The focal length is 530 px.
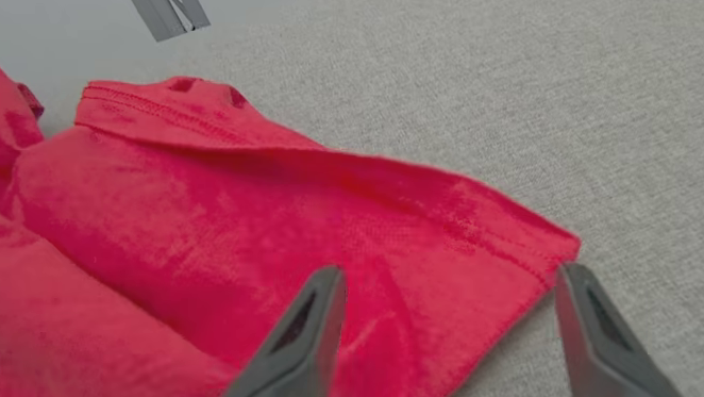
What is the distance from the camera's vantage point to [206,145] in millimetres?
189

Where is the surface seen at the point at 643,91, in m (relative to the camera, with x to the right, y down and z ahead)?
(0.115, -0.043, 0.195)

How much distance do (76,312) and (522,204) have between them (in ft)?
0.429

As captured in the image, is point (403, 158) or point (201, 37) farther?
point (201, 37)

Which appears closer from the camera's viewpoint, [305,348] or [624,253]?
[305,348]

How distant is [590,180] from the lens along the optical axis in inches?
6.62

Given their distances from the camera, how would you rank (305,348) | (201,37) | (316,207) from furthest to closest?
(201,37)
(316,207)
(305,348)

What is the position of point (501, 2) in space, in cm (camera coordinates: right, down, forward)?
(8.1, -10.7, 28.4)

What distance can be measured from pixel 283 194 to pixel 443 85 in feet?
0.311

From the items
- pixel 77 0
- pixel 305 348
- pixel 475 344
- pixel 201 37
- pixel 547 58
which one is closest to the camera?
pixel 305 348

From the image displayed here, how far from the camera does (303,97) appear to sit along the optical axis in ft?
0.834

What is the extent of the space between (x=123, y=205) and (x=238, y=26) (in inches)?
8.93

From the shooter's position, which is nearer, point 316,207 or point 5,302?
point 5,302

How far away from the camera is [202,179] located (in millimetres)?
186

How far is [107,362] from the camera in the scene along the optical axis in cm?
13.5

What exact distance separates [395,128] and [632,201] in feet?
0.319

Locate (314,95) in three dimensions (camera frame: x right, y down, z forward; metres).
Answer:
(-0.017, -0.048, 0.253)

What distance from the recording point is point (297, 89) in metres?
0.261

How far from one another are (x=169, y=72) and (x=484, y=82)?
191 millimetres

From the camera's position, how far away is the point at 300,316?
0.307 feet

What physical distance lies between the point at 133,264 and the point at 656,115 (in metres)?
0.185

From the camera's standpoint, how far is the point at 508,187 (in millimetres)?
175

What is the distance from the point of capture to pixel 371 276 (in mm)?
153
